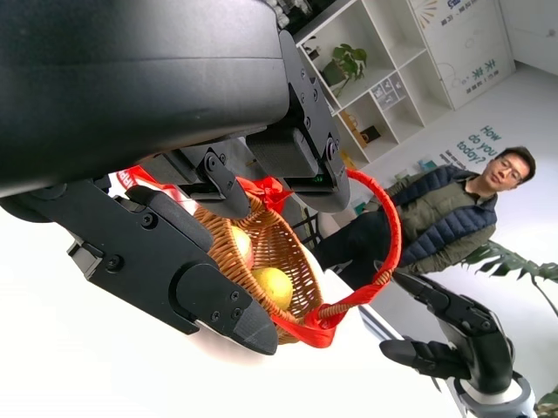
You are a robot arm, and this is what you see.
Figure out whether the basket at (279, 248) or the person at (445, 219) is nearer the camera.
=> The basket
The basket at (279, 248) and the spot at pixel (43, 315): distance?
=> 0.293 m
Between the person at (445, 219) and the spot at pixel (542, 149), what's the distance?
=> 1.791 m
